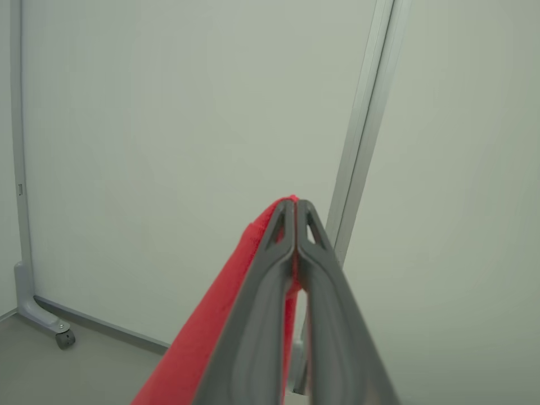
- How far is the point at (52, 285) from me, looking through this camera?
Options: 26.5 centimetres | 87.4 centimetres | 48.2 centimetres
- 87.4 centimetres
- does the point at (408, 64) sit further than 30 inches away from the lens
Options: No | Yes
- No
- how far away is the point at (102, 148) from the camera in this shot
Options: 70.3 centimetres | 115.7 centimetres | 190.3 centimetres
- 70.3 centimetres
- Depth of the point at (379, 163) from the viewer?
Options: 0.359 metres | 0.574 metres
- 0.574 metres
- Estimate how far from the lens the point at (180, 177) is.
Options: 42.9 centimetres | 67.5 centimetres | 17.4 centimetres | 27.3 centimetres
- 67.5 centimetres
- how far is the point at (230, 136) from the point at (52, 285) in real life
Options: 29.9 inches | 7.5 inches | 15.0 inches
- 29.9 inches
